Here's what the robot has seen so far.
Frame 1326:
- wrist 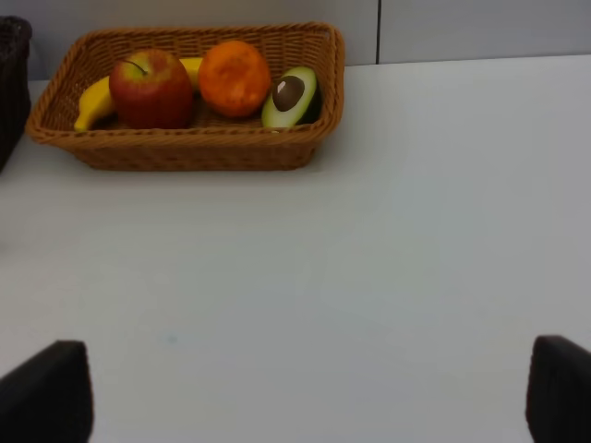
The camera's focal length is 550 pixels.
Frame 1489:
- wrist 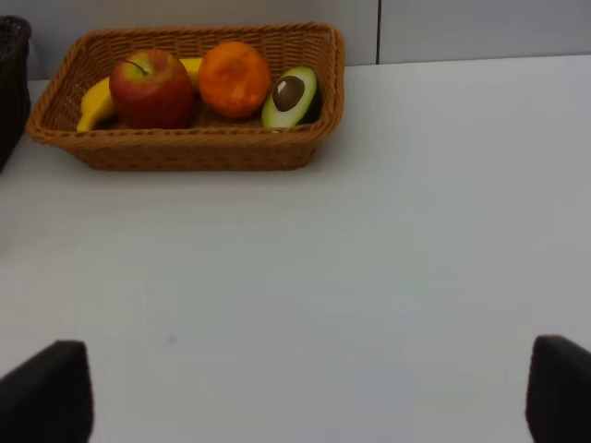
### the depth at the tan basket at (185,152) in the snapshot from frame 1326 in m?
approx. 0.520 meters

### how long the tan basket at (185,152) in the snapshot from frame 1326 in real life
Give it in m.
approx. 0.293 meters

